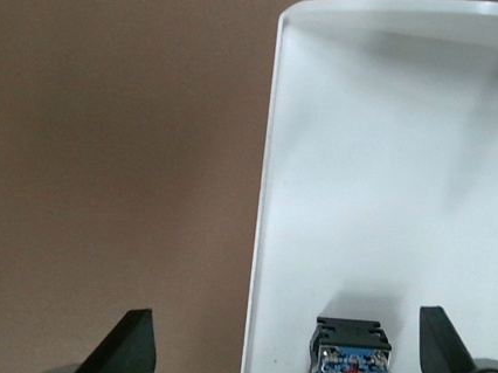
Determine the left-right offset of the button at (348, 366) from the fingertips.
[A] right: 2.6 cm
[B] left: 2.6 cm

[A]

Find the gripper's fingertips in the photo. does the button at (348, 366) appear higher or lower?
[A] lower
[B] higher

[A]

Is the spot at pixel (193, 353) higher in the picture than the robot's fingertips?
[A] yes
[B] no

[B]

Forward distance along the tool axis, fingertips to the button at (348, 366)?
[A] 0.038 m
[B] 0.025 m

[A]

